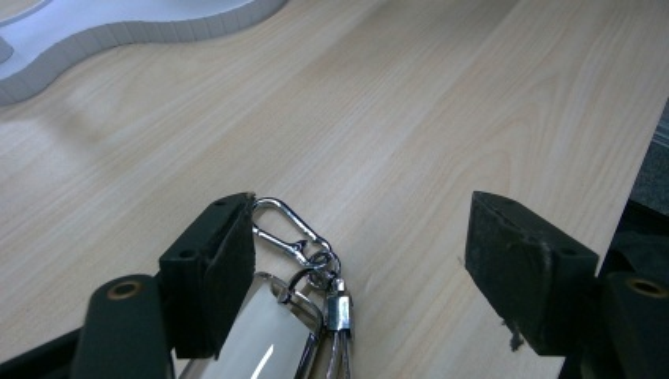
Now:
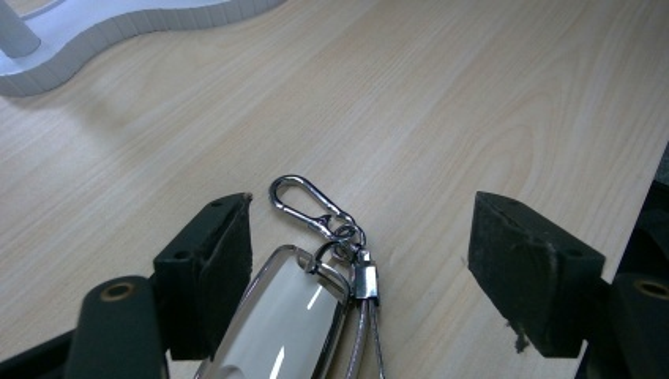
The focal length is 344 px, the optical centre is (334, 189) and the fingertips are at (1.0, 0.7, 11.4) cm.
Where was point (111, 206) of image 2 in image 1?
[80, 226]
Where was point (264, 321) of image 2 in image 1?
[234, 352]
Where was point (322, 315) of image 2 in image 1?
[294, 346]
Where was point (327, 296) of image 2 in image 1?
[299, 326]
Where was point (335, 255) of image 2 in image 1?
[310, 282]
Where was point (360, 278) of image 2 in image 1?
[333, 309]
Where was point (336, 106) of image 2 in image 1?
[317, 126]
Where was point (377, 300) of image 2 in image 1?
[350, 332]
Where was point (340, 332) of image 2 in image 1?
[311, 364]
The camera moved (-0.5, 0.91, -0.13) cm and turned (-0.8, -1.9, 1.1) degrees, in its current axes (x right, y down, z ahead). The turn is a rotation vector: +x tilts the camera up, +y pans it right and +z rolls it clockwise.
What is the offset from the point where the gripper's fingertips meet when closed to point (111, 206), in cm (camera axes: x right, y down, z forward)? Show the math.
Same point in image 1: (80, 226)
Lens distortion: small
Corrected for the turn = (80, 226) rotated by (0.8, 1.9, -1.1) degrees = (98, 225)
Parallax in y = 225 - 206 = 19 px
Pixels from centre = 225 - 189 = 36 px
Depth = (focal length × move down - pixels from centre × move ahead) / parallax = (344 × 0.91 - 36 × (-0.13)) / 19 = (313.04 - (-4.68)) / 19 = 317.72 / 19 = 16.7 cm
Right of the camera ≈ -11.0 cm
Down from the camera ≈ 0.8 cm
From the fingertips = (right, down, depth) - fingertips = (-11.0, 0.8, 16.7) - (1.0, 0.7, 11.4) = (-12.0, 0.1, 5.3) cm
Between the fingers? no
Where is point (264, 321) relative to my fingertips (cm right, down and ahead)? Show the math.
Same point in image 1: (234, 352)
Lens distortion: small
Corrected for the turn = (234, 352) rotated by (0.8, 1.9, -1.1) degrees = (250, 346)
Parallax in y = 346 - 321 = 25 px
Pixels from centre = 346 - 189 = 157 px
Depth = (focal length × move down - pixels from centre × move ahead) / parallax = (344 × 0.91 - 157 × (-0.13)) / 25 = (313.04 - (-20.41)) / 25 = 333.45 / 25 = 13.3 cm
Right of the camera = (x - centre x) × depth / focal length = (264 - 334) × 13.3 / 344 = -2.7 cm
Down from the camera = (y - centre y) × depth / focal length = (321 - 189) × 13.3 / 344 = 5.1 cm
From the fingertips = (right, down, depth) - fingertips = (-2.7, 5.1, 13.3) - (1.0, 0.7, 11.4) = (-3.7, 4.4, 1.9) cm
Between the fingers? no
